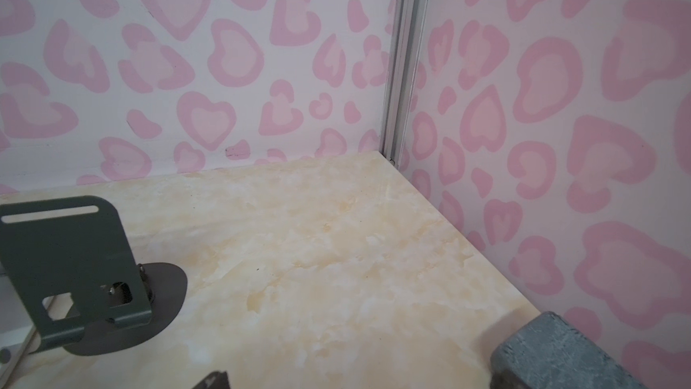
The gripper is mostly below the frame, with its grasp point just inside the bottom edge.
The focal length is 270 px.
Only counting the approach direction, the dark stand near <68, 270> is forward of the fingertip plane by 0.076 m.
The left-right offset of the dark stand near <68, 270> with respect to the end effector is 0.183 m to the left.
